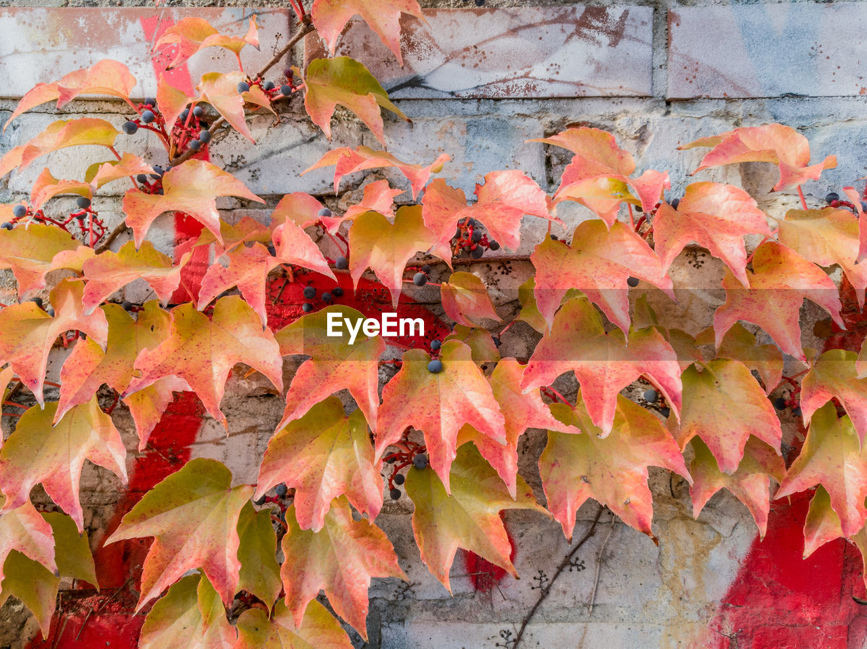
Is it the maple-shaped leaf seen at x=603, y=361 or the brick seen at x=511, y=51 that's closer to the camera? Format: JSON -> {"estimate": "maple-shaped leaf"}
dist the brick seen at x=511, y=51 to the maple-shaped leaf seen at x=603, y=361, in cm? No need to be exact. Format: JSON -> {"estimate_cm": 24}
